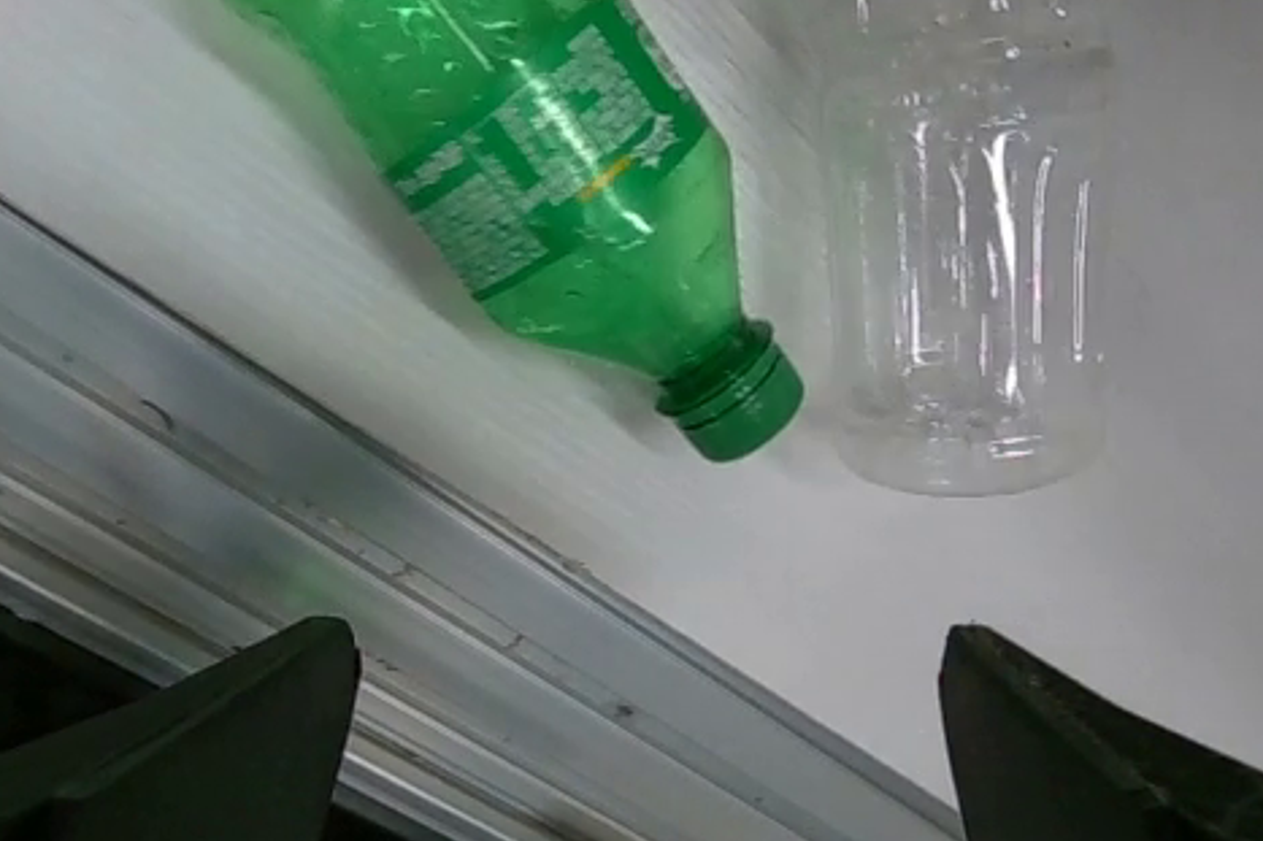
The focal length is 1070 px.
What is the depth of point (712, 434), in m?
0.239
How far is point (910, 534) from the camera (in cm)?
30.6
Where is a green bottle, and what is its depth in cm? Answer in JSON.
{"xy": [493, 68], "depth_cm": 19.1}
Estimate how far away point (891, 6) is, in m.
0.247
